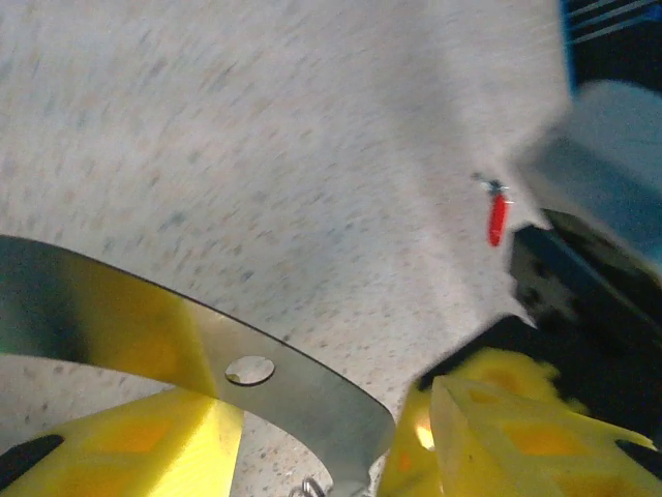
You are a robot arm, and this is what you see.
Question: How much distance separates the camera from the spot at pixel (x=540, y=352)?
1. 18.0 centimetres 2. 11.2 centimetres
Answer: 2. 11.2 centimetres

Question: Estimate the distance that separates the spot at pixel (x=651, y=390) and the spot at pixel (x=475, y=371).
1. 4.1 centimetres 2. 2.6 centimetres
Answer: 1. 4.1 centimetres

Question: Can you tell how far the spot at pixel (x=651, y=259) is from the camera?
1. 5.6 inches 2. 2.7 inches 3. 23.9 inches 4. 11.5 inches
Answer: 2. 2.7 inches

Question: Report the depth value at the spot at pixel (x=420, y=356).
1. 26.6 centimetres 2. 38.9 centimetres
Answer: 1. 26.6 centimetres

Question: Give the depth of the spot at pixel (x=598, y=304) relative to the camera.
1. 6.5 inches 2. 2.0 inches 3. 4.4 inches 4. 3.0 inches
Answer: 3. 4.4 inches

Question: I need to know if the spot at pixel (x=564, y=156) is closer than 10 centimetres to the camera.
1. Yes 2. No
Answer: 1. Yes

